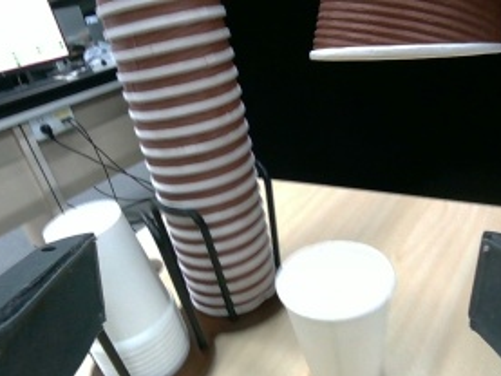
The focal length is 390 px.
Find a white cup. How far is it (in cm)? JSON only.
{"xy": [339, 313], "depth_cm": 22.8}
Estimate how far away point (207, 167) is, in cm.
28.9
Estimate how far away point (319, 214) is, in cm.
50.5
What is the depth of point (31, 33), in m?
1.694
